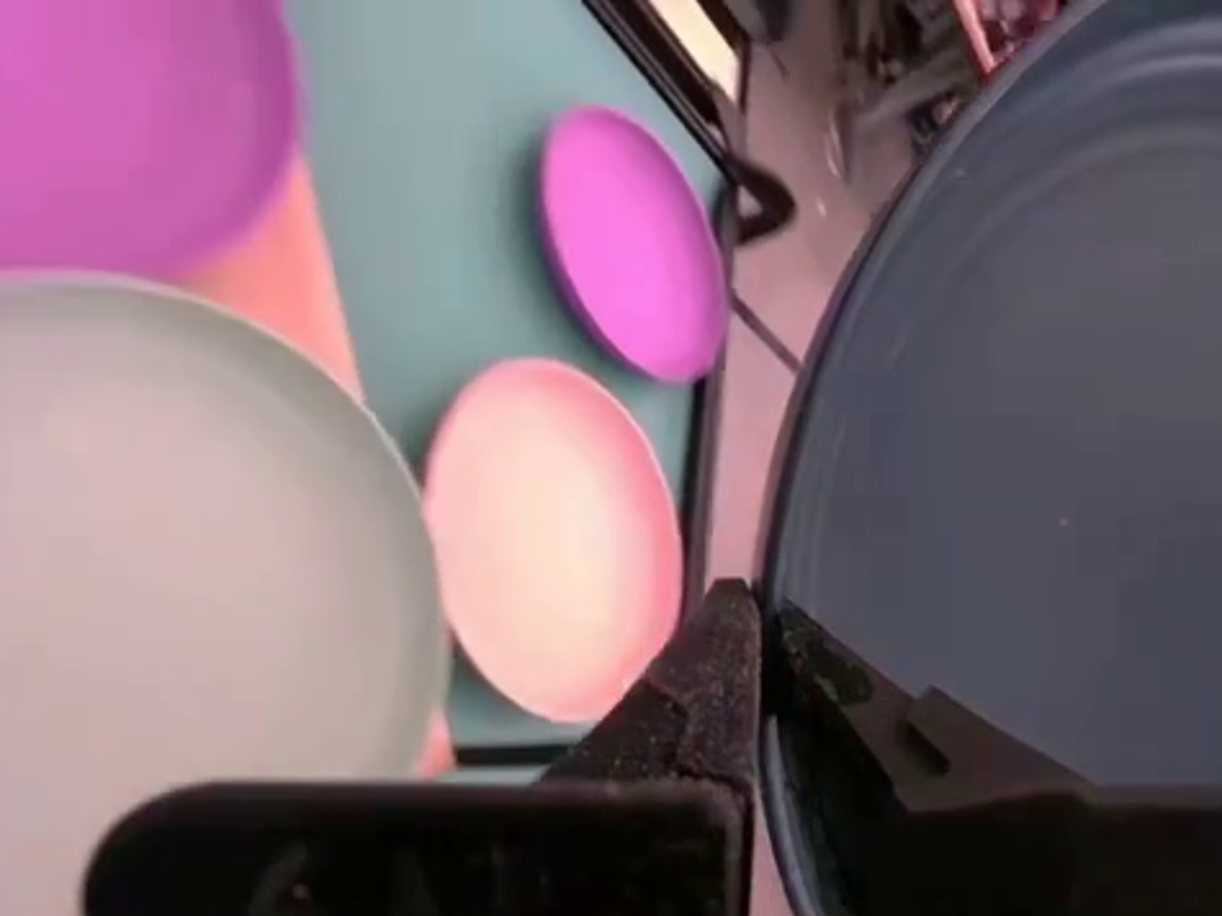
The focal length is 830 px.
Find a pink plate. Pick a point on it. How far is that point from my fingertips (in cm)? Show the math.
Where the fingertips would meet: at (750, 607), depth: about 10.9 cm
Pink plate: at (626, 222), depth: about 57.8 cm
Ahead = object depth - fingertip depth = 57.8 - 10.9 = 46.9 cm
Right of the fingertips: about -4.0 cm
Down from the fingertips: about -18.8 cm
Straight-line distance = sqrt(ahead^2 + right^2 + down^2) = sqrt(46.9^2 + (-4.0)^2 + (-18.8)^2) = 50.7 cm
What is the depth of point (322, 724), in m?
0.288
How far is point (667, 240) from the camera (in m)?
0.609
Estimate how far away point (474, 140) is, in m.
0.474
